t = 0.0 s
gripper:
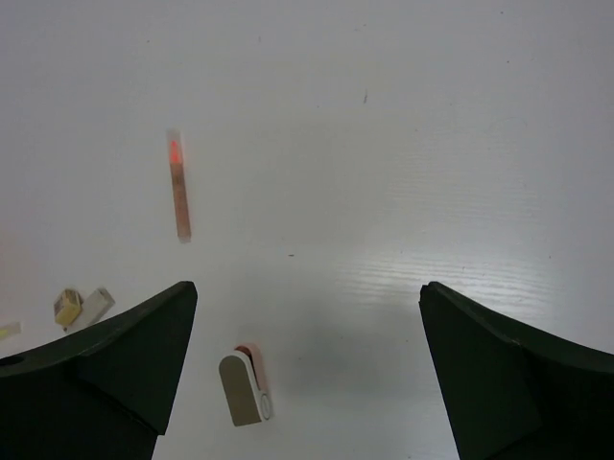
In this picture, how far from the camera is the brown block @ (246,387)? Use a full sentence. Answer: Relative to the camera, the brown block @ (246,387) sits at a depth of 11.7in.
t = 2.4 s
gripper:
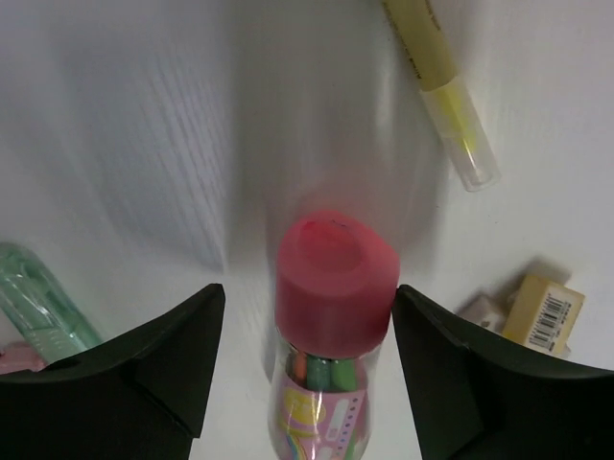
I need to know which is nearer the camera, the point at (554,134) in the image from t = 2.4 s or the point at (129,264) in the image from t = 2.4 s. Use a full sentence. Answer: Of the two, the point at (554,134) in the image from t = 2.4 s and the point at (129,264) in the image from t = 2.4 s, the one nearest the camera is the point at (554,134) in the image from t = 2.4 s.
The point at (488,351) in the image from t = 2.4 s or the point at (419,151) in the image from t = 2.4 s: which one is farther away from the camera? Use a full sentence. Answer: Given the point at (488,351) in the image from t = 2.4 s and the point at (419,151) in the image from t = 2.4 s, the farther one from the lens is the point at (419,151) in the image from t = 2.4 s.
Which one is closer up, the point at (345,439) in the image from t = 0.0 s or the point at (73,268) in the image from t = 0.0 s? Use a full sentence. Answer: The nearer to the camera, of the point at (345,439) in the image from t = 0.0 s and the point at (73,268) in the image from t = 0.0 s, is the point at (345,439) in the image from t = 0.0 s.
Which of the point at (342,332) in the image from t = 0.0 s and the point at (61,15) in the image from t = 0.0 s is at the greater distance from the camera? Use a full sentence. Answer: Depth comparison of the point at (342,332) in the image from t = 0.0 s and the point at (61,15) in the image from t = 0.0 s: the farther is the point at (61,15) in the image from t = 0.0 s.
